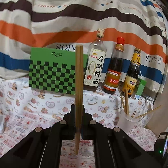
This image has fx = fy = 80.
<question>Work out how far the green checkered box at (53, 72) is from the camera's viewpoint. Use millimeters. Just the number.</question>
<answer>221</answer>
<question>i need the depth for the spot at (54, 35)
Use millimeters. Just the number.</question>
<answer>247</answer>
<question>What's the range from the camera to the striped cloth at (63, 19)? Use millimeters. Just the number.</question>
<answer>215</answer>
